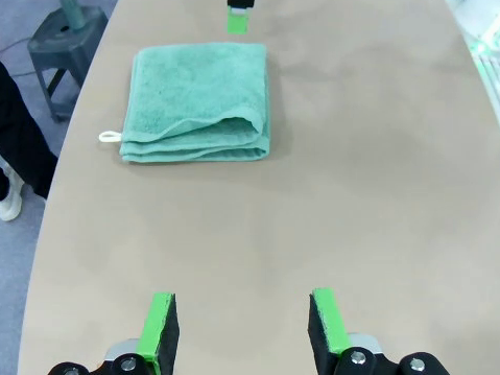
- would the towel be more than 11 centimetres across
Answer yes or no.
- Yes.
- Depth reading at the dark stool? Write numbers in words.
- One hundred sixteen centimetres.
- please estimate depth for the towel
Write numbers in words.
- Forty-four centimetres.
